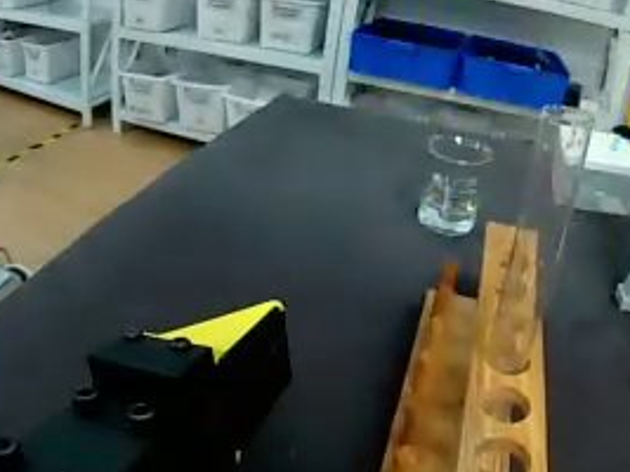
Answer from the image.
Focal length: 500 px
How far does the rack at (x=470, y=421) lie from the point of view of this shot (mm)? Depth: 190 mm.
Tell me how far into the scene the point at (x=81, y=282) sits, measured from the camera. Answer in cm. Approximately 37.8 cm.
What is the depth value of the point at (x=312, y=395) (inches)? 12.1 in.
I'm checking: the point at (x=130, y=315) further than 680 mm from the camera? No.
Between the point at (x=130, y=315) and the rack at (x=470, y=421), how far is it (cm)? ~26.0 cm
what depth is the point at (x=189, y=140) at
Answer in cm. Around 247.2 cm.
